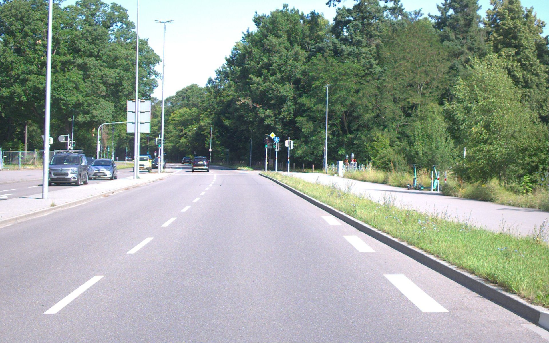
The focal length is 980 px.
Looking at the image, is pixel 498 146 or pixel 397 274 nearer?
pixel 397 274

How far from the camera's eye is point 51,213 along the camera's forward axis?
2654 cm

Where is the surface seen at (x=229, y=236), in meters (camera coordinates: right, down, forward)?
(-0.81, 1.29, 18.60)

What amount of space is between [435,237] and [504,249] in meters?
1.19

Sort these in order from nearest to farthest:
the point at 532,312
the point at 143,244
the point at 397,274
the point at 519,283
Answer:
the point at 532,312 → the point at 519,283 → the point at 397,274 → the point at 143,244

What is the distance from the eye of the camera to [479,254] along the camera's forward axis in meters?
12.8

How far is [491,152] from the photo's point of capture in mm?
39408

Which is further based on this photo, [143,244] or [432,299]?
[143,244]

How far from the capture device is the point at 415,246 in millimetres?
15256

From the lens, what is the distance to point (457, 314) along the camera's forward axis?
9.51 m

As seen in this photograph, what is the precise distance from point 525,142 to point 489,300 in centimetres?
2413

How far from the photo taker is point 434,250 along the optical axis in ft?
46.4

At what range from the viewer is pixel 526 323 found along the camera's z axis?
8974 mm

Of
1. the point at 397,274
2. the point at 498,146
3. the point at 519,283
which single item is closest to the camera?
the point at 519,283

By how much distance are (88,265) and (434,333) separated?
671 cm

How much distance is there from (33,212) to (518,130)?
20845mm

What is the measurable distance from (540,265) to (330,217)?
12.0 m

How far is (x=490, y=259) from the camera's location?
12.3m

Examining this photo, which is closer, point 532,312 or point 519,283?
point 532,312

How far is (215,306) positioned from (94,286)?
2.12 meters

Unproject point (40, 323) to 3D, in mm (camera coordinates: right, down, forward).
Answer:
(-2128, 1410, 8970)

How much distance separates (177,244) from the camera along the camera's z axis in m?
17.1

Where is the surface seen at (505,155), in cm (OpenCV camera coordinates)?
(909, -48, 3833)
